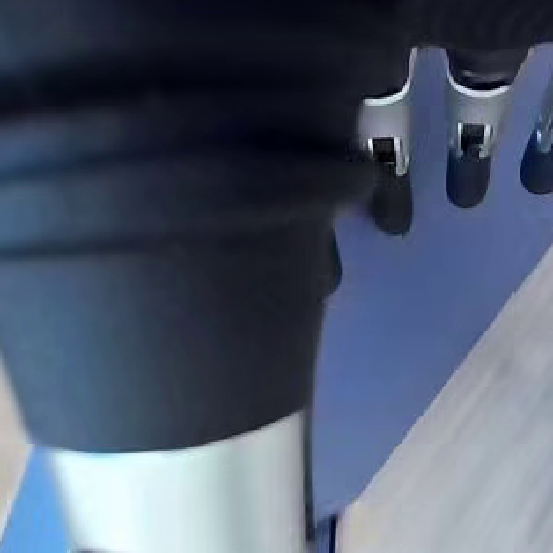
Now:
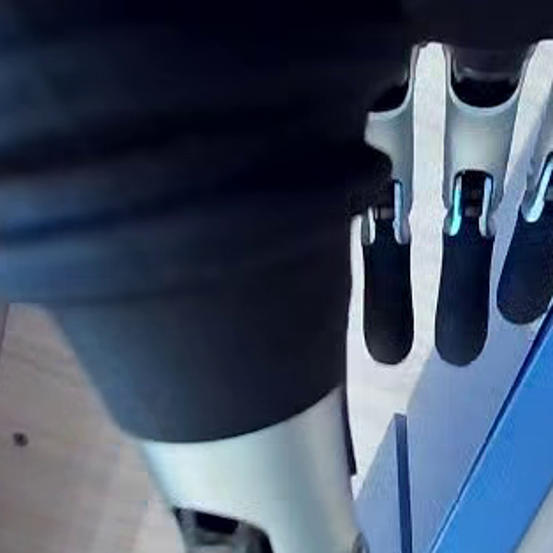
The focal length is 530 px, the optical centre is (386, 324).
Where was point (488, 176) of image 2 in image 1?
moved
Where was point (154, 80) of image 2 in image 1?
on the gripper
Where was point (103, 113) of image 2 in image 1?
on the gripper
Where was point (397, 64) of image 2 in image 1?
on the gripper
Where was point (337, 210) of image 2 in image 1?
on the gripper
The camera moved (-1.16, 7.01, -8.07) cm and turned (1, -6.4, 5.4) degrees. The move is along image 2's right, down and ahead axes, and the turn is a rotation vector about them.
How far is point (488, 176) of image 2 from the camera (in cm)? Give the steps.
Same point in image 1: it moved, so can't triangulate
Depth ~ 12.7 cm
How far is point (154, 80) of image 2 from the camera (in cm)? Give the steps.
Same point in image 1: it moves with the camera, so can't triangulate
Depth ~ 4.8 cm
